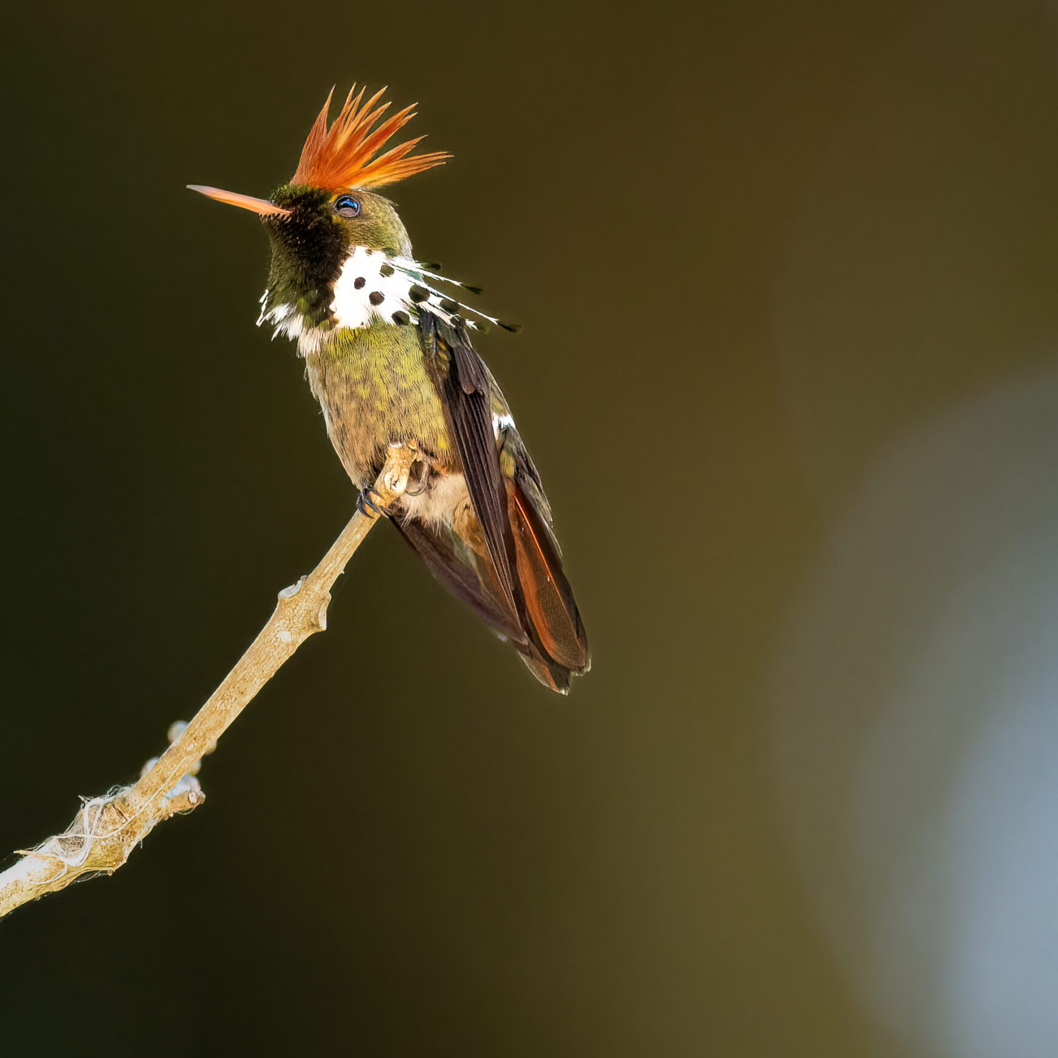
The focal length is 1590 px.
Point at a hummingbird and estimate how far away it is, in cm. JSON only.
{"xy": [414, 381], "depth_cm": 17.5}
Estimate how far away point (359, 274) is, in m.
0.173
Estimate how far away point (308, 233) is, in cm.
17.4
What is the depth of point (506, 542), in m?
0.167
